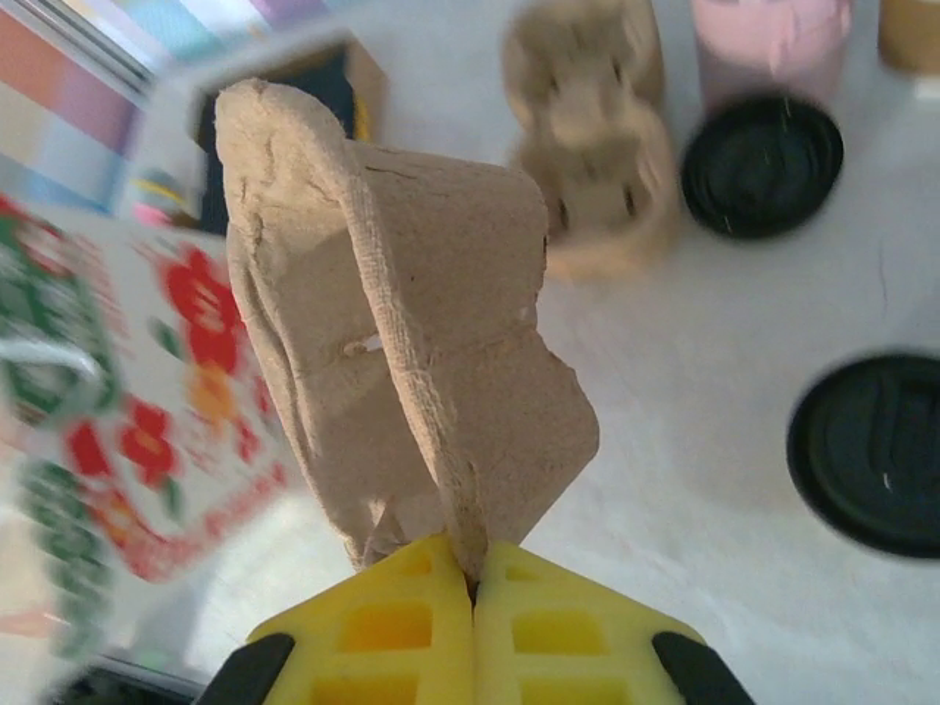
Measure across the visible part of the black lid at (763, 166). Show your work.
True span ≈ 9.0 cm
Endpoints: (763, 94), (763, 238)
Span in pixels = 238 − 94 = 144 px
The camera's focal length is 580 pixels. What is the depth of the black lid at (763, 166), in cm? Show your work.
Depth = focal length × true span ÷ span in pixels = 580 × 9.0 ÷ 144 = 36.2 cm
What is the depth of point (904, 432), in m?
0.235
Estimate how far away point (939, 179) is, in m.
0.347
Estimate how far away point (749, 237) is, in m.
0.359
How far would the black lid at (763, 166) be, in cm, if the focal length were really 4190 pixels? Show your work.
Depth = focal length × true span ÷ span in pixels = 4190 × 9.0 ÷ 144 = 261.9 cm
